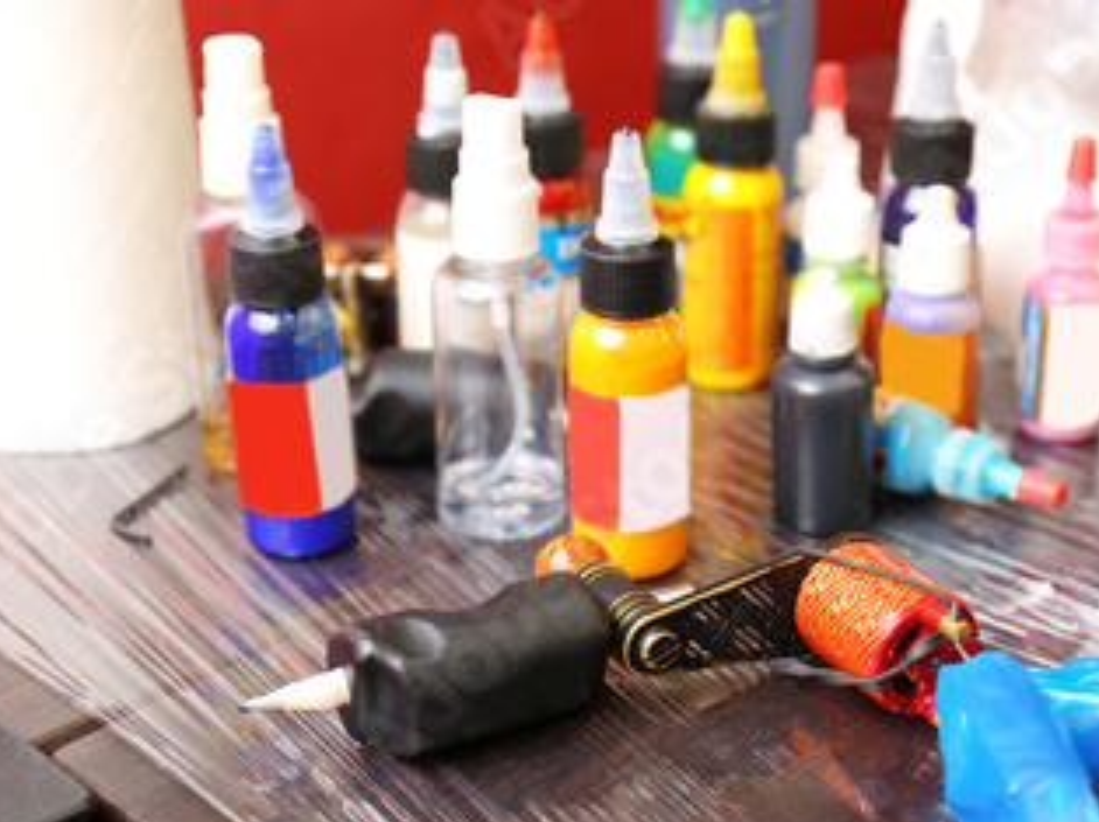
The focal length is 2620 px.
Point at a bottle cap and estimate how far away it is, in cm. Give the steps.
Location: (628, 243)
Opposite edges: (624, 131), (628, 316)
Size in pixels = √((628 - 624)² + (316 - 131)²) = 185 px
Actual size ≈ 4.8 cm
Distance from the camera = focal length · actual size / size in pixels = 2620 · 4.8 / 185 = 68.0 cm
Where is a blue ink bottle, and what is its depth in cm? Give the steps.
Location: (285, 372)
Opposite edges: (264, 127), (302, 557)
Size in pixels = √((302 - 264)² + (557 - 127)²) = 432 px
Actual size ≈ 11.6 cm
Distance from the camera = focal length · actual size / size in pixels = 2620 · 11.6 / 432 = 70.4 cm
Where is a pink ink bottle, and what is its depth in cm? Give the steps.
Location: (1069, 316)
Opposite edges: (1058, 438), (1083, 138)
Size in pixels = √((1083 - 1058)² + (438 - 138)²) = 301 px
Actual size ≈ 9.0 cm
Distance from the camera = focal length · actual size / size in pixels = 2620 · 9.0 / 301 = 78.3 cm
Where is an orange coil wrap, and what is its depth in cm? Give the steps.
Location: (883, 627)
Opposite edges: (810, 571), (939, 666)
Size in pixels = √((939 - 810)² + (666 - 571)²) = 160 px
Actual size ≈ 4.0 cm
Distance from the camera = focal length · actual size / size in pixels = 2620 · 4.0 / 160 = 65.5 cm
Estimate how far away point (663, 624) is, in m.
0.650
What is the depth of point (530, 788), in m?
0.626
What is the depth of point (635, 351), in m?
0.685
